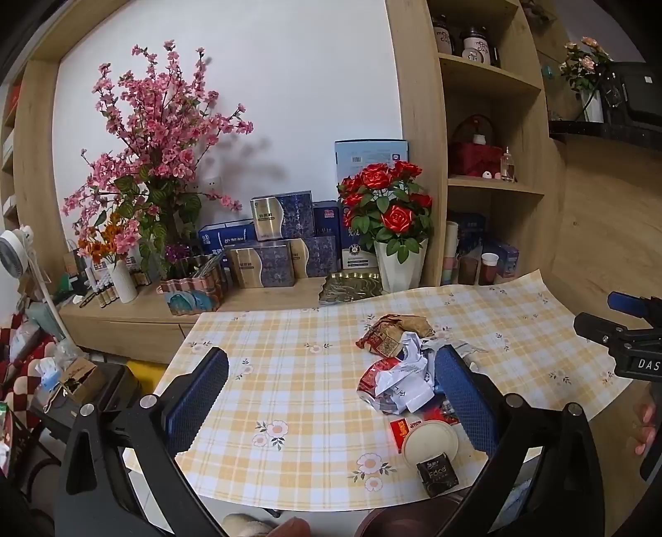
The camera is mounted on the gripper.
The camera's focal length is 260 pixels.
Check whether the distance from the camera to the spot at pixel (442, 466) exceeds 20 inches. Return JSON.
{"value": false}
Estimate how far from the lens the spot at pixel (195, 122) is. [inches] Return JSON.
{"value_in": 26.6}
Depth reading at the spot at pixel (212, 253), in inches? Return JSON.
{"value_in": 39.1}
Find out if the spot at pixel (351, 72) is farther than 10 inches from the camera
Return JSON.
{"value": true}
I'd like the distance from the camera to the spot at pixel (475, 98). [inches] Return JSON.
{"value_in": 29.3}
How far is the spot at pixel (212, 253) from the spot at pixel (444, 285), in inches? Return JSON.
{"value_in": 35.6}
